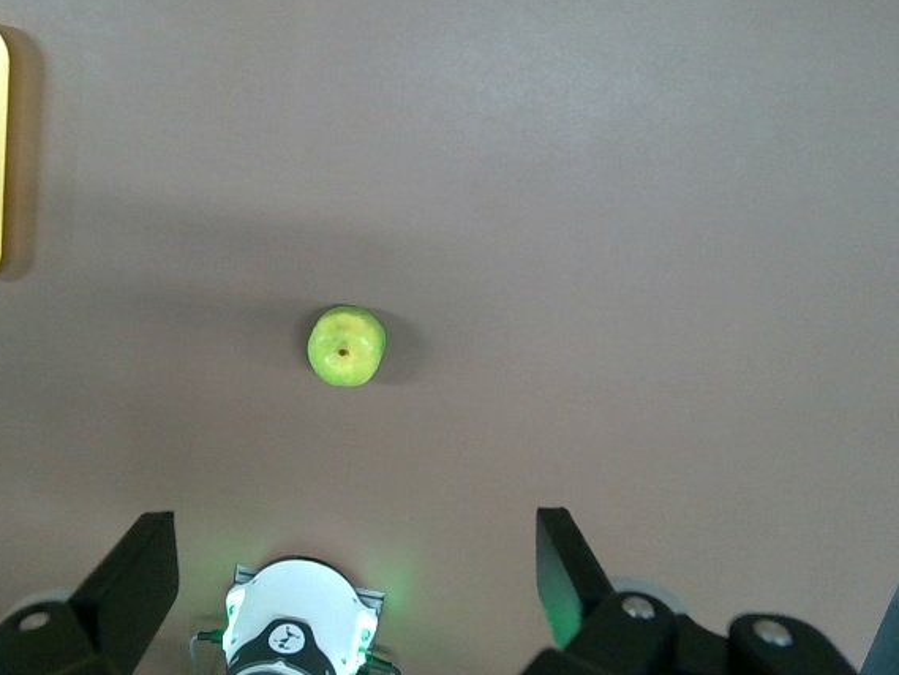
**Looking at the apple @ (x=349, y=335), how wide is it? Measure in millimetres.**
75 mm

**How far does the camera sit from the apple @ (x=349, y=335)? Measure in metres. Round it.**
Approximately 0.60 m.

